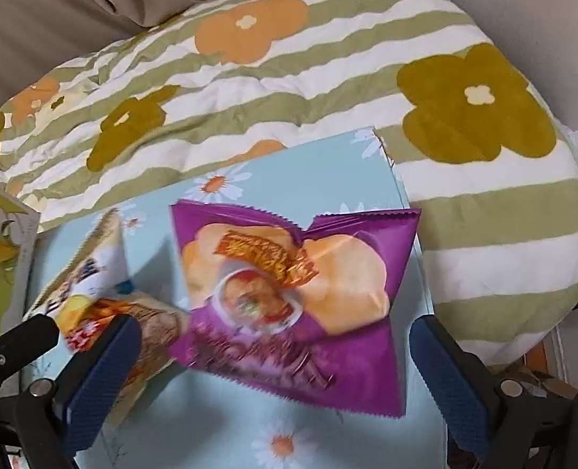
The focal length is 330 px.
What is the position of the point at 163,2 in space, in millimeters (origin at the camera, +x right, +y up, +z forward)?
(-409, 770, 820)

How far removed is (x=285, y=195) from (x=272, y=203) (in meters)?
0.011

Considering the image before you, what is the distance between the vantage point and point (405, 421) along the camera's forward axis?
15.4cm

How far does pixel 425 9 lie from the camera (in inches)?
20.48

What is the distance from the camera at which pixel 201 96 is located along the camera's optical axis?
59.9 cm

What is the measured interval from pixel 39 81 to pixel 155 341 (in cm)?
134.7

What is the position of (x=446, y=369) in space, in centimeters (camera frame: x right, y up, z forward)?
(4.9, -4.2, 8.6)

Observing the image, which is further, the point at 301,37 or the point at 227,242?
the point at 301,37

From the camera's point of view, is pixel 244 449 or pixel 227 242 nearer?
pixel 227 242

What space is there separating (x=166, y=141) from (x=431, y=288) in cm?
51.7

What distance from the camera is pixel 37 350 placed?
0.363 ft

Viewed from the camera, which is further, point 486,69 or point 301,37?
point 301,37

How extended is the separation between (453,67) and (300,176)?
413 millimetres

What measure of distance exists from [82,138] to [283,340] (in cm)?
87.3

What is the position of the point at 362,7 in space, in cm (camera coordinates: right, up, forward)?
(17.1, 50.3, 58.5)

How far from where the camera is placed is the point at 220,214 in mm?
159

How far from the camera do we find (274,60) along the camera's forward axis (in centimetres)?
60.0

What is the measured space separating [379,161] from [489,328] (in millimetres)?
300

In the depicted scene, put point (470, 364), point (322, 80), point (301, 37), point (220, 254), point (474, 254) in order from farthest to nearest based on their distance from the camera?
point (301, 37) > point (322, 80) > point (474, 254) > point (220, 254) > point (470, 364)

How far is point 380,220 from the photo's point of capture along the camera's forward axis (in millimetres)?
139

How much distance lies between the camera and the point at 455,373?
0.261ft

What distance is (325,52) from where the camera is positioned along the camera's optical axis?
1.849 ft

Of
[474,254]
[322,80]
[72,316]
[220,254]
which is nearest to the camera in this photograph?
[220,254]
